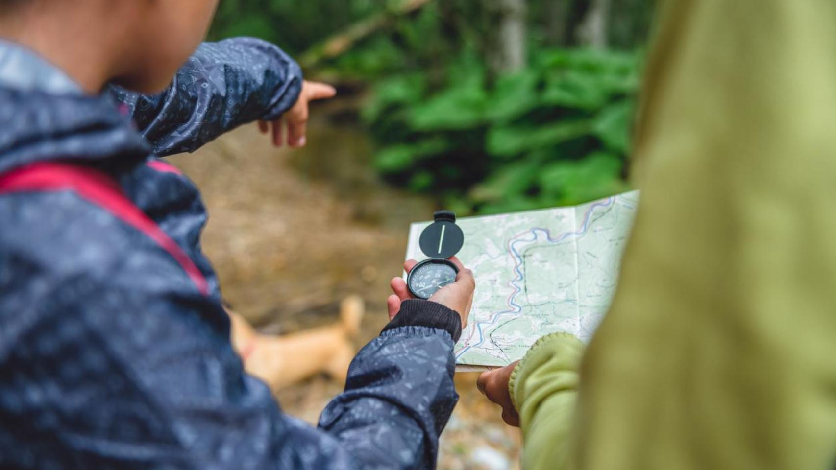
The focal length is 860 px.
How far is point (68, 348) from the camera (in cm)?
60.6
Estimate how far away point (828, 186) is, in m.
0.537
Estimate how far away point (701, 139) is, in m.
0.556
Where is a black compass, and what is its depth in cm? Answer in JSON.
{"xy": [438, 256], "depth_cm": 100.1}
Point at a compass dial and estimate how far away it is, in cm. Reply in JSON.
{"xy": [430, 277], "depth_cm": 95.4}
